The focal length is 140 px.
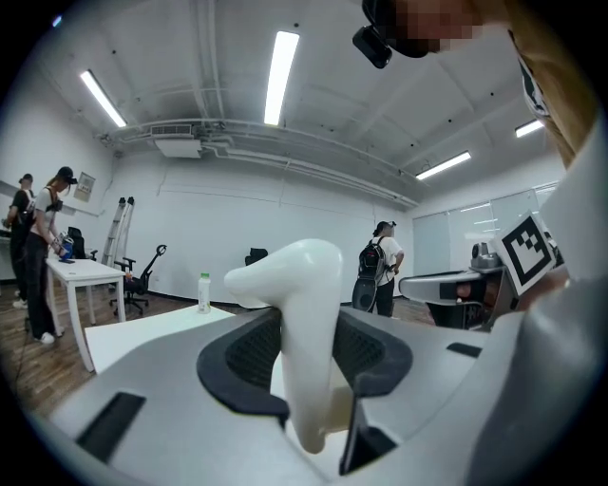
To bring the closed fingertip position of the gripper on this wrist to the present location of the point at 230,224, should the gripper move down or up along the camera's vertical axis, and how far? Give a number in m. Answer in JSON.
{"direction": "up", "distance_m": 0.379}

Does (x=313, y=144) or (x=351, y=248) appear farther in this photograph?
(x=351, y=248)

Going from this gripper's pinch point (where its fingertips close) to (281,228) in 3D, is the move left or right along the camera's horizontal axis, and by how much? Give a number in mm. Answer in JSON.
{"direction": "left", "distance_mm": 453}

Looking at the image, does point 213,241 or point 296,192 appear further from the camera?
point 296,192

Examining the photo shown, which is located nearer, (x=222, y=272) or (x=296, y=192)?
(x=222, y=272)

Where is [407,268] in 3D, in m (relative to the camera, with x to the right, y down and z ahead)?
(3.278, 0.854, 3.925)

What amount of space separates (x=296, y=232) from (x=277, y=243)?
0.465 m

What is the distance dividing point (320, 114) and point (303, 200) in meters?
1.863

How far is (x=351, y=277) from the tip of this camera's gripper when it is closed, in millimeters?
3445

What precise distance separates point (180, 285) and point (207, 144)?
2.674 m

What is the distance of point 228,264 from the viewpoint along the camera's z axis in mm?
2511

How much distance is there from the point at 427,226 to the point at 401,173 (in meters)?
2.102

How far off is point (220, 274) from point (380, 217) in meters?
4.163

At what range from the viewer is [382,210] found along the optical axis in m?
3.814

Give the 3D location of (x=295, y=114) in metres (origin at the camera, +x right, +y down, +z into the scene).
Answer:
(-0.152, -2.547, 2.309)

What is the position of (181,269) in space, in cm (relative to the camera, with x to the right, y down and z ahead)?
(-231.0, 53.1, 221.9)

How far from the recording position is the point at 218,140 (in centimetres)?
212.5

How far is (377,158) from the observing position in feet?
7.934

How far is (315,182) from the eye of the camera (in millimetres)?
3249

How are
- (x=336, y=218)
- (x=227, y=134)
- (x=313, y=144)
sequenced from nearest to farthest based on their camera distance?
(x=227, y=134) < (x=313, y=144) < (x=336, y=218)

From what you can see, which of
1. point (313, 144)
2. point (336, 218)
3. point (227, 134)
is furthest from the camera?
point (336, 218)

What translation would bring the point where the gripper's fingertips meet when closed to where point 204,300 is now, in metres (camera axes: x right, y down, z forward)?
(-0.477, 0.228, 0.463)

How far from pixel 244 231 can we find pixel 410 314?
392.6 cm

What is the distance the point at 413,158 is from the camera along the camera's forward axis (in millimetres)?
2975

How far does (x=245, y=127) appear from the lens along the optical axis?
7.407ft

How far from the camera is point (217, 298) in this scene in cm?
238.5

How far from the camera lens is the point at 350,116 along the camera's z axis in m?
2.263
